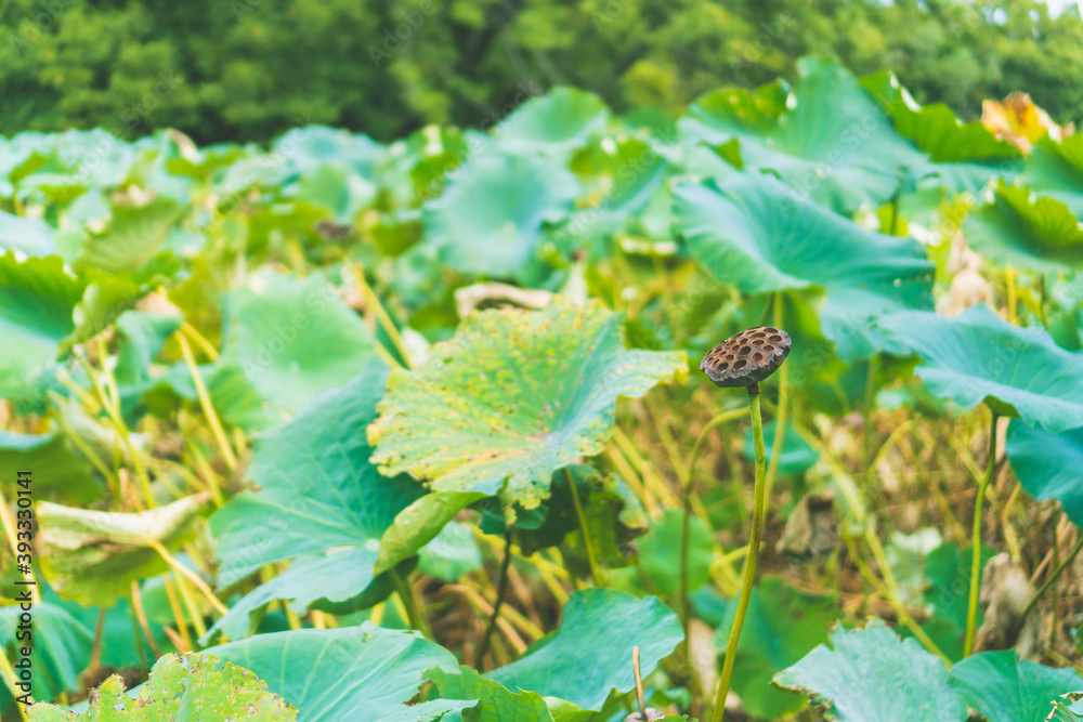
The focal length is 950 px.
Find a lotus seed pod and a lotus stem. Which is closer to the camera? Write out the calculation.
Lotus seed pod: pixel (746, 357), depth ≈ 93.7 cm
Lotus stem: pixel (978, 538), depth ≈ 120.9 cm
Compare the depths: 93.7 < 120.9
Closer to the camera: lotus seed pod
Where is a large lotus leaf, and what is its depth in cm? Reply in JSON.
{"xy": [513, 398], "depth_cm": 125.3}
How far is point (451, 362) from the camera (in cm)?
128.0
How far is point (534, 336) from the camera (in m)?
1.290
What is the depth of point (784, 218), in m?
1.468
